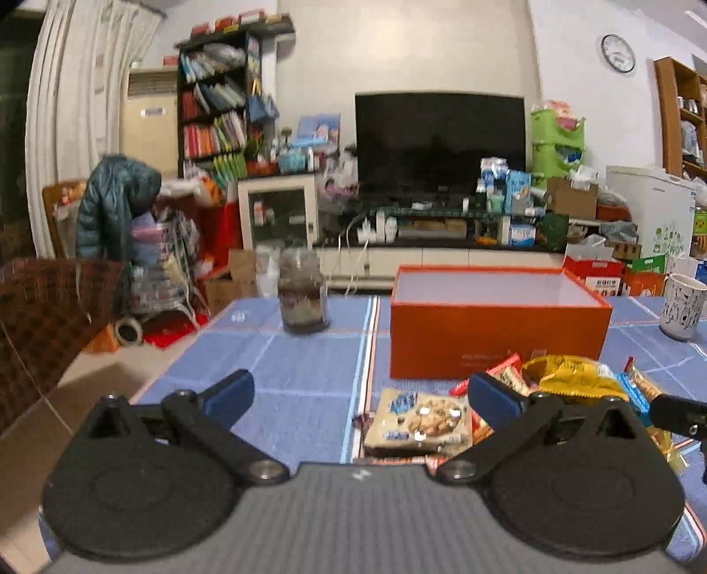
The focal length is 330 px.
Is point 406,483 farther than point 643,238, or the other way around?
point 643,238

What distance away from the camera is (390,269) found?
1672 millimetres

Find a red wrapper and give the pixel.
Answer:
(507, 373)

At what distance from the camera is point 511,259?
5.118 feet

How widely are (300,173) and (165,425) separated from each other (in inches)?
69.75

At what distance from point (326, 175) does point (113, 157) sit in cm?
115.7

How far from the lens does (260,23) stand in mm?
1545

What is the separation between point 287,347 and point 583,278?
1516 mm

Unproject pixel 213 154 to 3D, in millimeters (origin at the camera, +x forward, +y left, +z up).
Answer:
(1925, 1025, 942)

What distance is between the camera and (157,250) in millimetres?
1178

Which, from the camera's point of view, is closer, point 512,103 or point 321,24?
point 512,103

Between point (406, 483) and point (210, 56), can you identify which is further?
point (210, 56)

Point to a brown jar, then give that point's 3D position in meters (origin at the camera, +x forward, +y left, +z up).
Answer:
[305,295], at (0.501, 0.090, -0.004)

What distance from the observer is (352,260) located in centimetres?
168.3

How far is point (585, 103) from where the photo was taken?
1.643 meters

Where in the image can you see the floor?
[88, 374]

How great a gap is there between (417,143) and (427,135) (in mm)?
77

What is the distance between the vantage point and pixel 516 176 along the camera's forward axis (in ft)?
5.085

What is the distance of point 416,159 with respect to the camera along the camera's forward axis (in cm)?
176.9

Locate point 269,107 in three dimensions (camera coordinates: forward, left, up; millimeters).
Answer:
(1864, 631, 1227)

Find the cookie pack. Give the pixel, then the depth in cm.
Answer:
(420, 420), 26.2 cm
